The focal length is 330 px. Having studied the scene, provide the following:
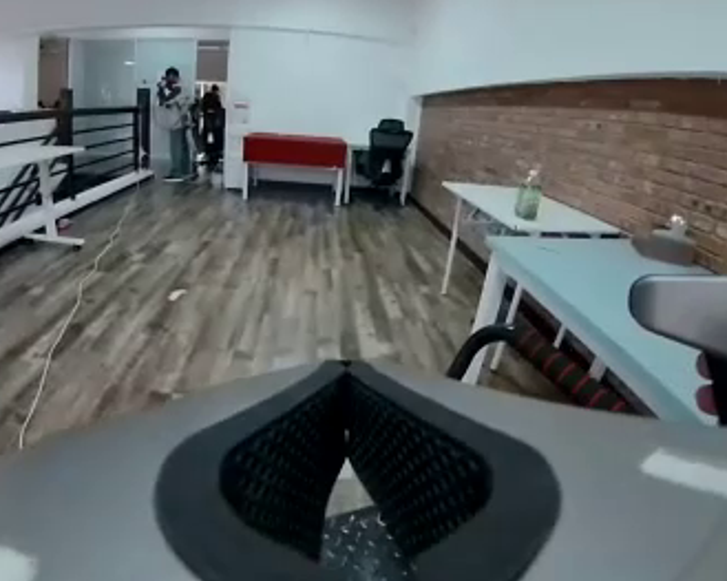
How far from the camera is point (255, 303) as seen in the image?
1827 mm

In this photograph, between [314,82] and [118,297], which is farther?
[314,82]

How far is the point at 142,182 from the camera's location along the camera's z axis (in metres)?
3.587

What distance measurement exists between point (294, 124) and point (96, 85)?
3595 mm

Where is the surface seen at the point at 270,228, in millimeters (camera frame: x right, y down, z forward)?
(-821, -526, 2828)

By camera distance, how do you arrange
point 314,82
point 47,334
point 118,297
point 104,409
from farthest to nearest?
point 314,82 → point 118,297 → point 47,334 → point 104,409

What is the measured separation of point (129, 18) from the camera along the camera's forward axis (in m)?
2.780

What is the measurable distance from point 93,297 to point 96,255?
59.1 cm

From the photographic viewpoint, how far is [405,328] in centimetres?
181.1

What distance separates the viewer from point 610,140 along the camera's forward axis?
122.9 cm

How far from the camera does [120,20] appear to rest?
2.766 metres

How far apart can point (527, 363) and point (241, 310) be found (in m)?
1.471

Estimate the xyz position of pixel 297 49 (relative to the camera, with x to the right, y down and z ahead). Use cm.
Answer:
(-82.2, -296.1, 334.3)

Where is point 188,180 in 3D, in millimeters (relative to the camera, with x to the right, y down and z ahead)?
(-2380, -1406, 3966)

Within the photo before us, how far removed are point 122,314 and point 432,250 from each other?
2288 millimetres

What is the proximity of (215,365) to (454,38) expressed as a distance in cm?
314.0

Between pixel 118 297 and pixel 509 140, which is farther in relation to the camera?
pixel 509 140

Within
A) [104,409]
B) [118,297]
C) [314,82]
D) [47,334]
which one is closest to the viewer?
[104,409]

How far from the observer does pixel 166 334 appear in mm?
1470

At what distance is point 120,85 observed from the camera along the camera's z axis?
12.273ft

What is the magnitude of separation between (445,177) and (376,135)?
0.884 m

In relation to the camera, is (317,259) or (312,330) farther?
(317,259)

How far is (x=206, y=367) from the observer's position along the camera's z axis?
1.355m
